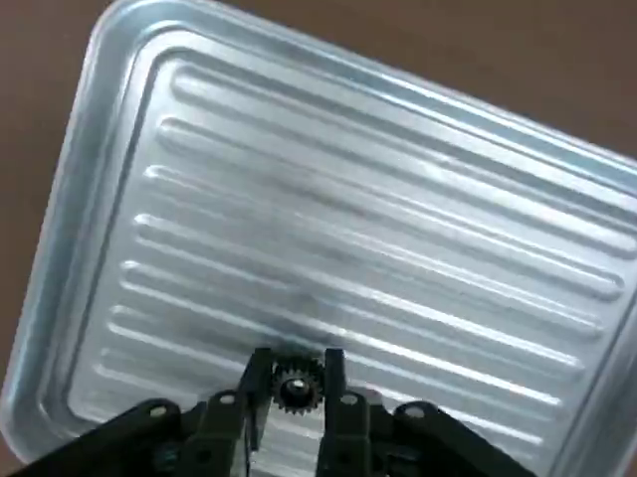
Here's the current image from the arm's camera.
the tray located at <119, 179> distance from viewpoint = 15.0 cm.
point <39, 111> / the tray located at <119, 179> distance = 4.2 cm.
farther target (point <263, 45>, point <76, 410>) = Point <76, 410>.
